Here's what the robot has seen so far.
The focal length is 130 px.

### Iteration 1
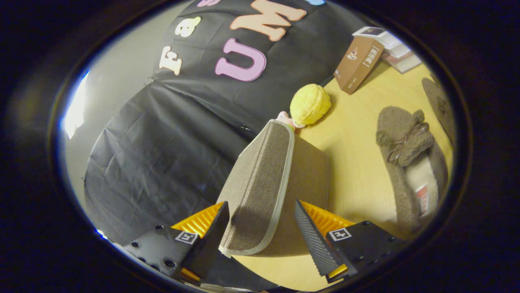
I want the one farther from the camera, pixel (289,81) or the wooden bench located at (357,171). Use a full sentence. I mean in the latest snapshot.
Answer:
Between pixel (289,81) and the wooden bench located at (357,171), the one lying at greater depth is pixel (289,81).

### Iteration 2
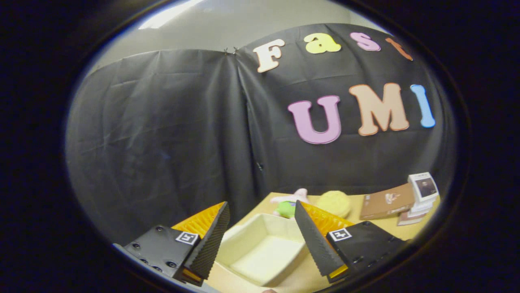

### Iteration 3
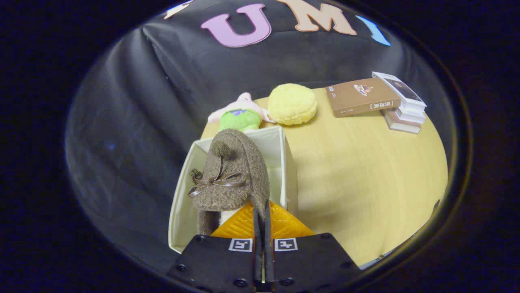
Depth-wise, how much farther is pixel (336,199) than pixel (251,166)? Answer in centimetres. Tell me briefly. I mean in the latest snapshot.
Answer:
The depth of pixel (336,199) exceeds that of pixel (251,166) by 12.9cm.
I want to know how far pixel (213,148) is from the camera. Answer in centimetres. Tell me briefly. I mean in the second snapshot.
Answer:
Pixel (213,148) lies at roughly 75.2cm from the camera.
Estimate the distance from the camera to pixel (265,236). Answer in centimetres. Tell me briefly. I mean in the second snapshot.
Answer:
The camera sees pixel (265,236) at a depth of 39.6cm.
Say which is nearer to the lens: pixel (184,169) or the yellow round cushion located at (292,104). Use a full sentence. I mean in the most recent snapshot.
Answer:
Comparing pixel (184,169) and the yellow round cushion located at (292,104), the smaller distance from the camera belongs to pixel (184,169).
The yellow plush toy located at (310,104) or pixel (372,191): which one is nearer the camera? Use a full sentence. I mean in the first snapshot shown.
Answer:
Of the yellow plush toy located at (310,104) and pixel (372,191), nearest the camera position is pixel (372,191).
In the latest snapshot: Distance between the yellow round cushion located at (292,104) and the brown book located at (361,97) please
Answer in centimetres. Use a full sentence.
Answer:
The vector from the yellow round cushion located at (292,104) to the brown book located at (361,97) has a length of 25.3cm.
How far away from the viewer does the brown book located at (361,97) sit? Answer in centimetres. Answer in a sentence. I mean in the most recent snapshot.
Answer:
The distance between the camera and the brown book located at (361,97) comes out to 31.5cm.
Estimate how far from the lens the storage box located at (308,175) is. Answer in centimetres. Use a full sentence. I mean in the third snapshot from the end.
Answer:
From where the picture was taken, the storage box located at (308,175) is about 22.6cm away.
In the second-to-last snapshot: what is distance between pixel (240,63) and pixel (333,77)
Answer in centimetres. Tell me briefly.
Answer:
Straight-line distance, pixel (240,63) to pixel (333,77): 77.5cm.
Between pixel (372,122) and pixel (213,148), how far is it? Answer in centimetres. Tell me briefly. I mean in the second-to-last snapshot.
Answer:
The distance separating pixel (213,148) and pixel (372,122) is roughly 92.5cm.
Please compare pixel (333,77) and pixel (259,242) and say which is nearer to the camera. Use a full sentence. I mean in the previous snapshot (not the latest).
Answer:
Of pixel (333,77) and pixel (259,242), nearest the camera position is pixel (259,242).
